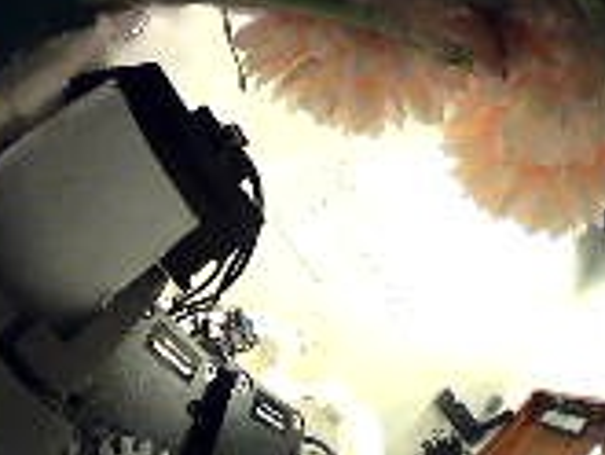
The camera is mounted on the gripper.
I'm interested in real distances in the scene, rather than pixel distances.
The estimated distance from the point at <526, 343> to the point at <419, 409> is 79 cm.
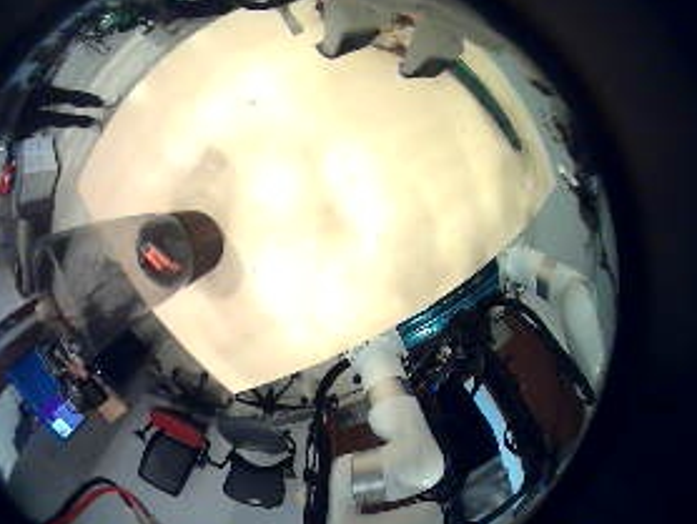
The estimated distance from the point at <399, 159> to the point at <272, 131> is 20 cm.
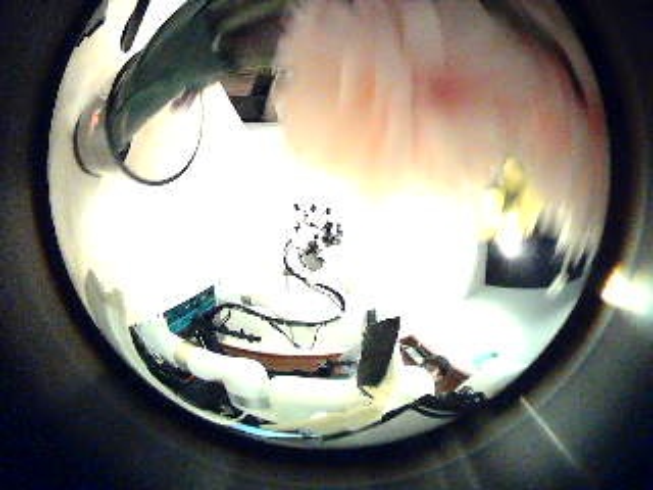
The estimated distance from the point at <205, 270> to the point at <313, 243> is 41 cm.
